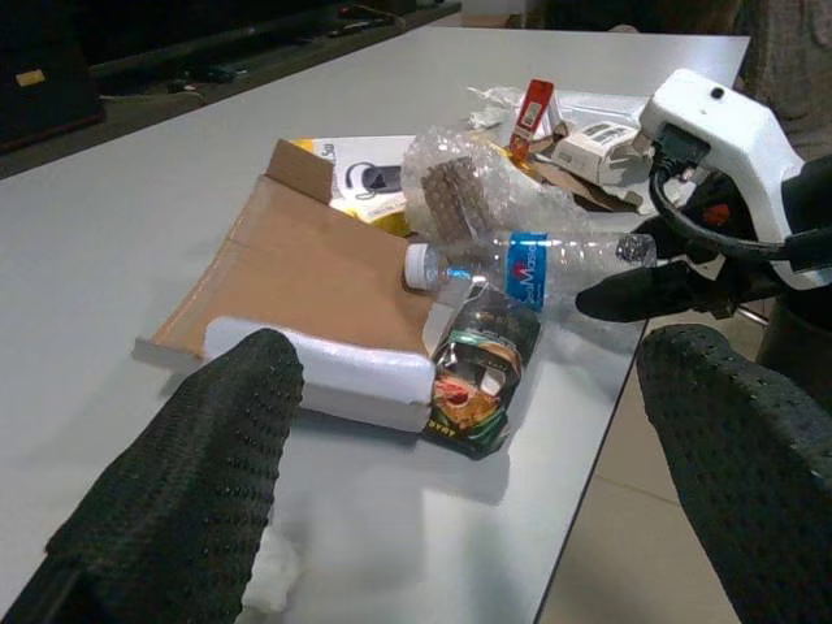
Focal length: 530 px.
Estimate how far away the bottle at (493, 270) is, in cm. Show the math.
Real size ≈ 12.2 cm
Edges: (404, 269), (619, 272)
Size in the image = √((619 − 404)² + (272 − 269)²) = 215 px
Depth = focal length × real size / size in the image = 530 × 12.2 / 215 = 30.1 cm
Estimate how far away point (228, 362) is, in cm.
8.3
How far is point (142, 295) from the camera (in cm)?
36.8
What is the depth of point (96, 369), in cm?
30.8
